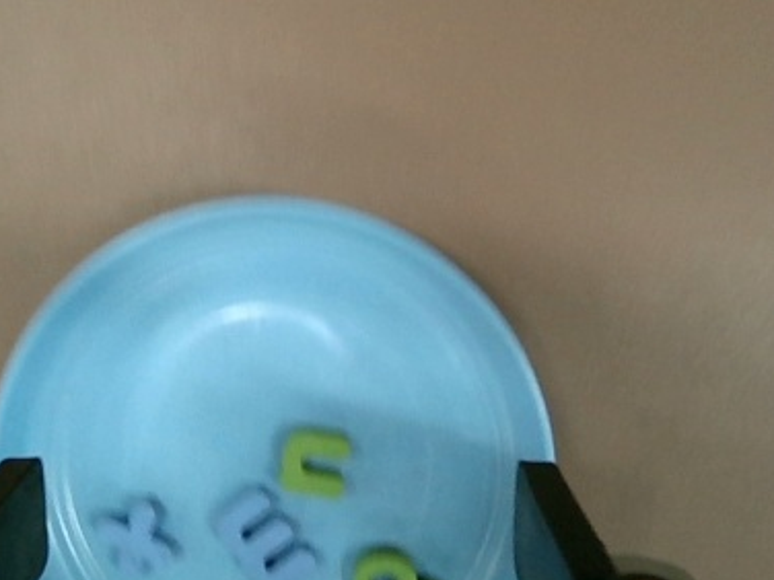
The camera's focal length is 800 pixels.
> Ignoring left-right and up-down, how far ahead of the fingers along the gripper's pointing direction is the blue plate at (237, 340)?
~135 millimeters
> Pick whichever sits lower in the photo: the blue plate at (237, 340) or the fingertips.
the fingertips
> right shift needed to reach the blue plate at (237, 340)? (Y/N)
N
